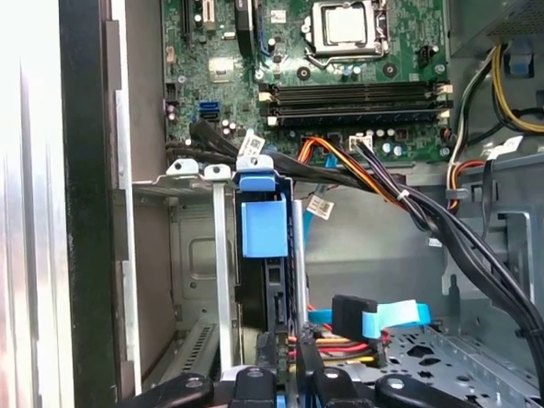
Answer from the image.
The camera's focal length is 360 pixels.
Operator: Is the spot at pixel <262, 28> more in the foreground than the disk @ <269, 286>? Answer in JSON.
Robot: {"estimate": false}
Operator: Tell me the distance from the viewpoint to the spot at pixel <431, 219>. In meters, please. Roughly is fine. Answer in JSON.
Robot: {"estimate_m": 0.25}
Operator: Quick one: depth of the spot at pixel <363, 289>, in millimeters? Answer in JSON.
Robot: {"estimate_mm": 330}
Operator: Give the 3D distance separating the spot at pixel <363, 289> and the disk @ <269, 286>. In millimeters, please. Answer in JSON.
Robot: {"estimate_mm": 179}
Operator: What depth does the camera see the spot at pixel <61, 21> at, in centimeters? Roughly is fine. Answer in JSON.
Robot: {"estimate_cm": 15}
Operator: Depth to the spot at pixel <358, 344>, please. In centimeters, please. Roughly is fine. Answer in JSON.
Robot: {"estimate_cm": 17}
